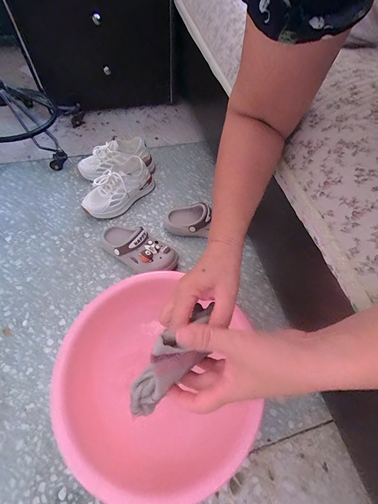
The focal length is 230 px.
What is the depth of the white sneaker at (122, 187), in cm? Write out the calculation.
Edges: (86, 211), (147, 168)
Actual size across the view ≈ 21.7 cm
Apparent size = √((147 − 86)² + (211 − 168)²) = 75 px
Depth = focal length × actual size ÷ apparent size = 230 × 21.7 ÷ 75 = 66.5 cm
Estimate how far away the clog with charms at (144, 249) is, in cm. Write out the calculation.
Edges: (110, 227), (174, 270)
Actual size across the view ≈ 18.8 cm
Apparent size = √((174 − 110)² + (270 − 227)²) = 77 px
Depth = focal length × actual size ÷ apparent size = 230 × 18.8 ÷ 77 = 56.2 cm
